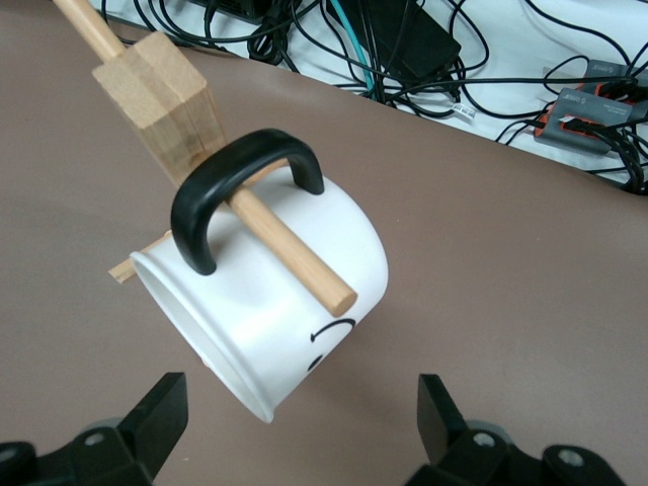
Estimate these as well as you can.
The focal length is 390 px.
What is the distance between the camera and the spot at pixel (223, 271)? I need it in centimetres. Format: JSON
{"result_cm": 14.9}

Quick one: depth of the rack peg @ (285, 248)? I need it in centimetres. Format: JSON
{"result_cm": 11.7}

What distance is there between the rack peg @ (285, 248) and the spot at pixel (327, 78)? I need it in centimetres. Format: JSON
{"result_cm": 47.0}

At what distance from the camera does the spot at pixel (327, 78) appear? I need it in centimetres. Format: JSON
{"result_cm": 52.8}

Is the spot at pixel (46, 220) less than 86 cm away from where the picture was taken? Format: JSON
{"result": true}

